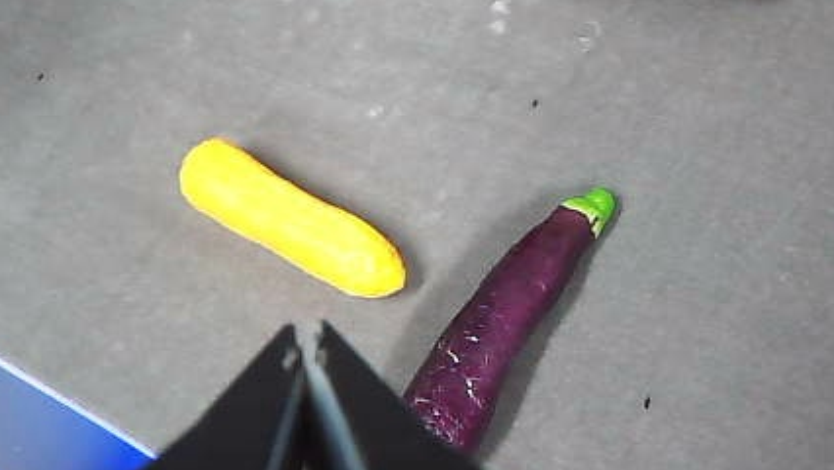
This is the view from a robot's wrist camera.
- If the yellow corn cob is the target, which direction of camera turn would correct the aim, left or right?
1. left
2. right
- 1
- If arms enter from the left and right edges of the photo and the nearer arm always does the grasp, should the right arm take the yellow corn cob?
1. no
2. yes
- 1
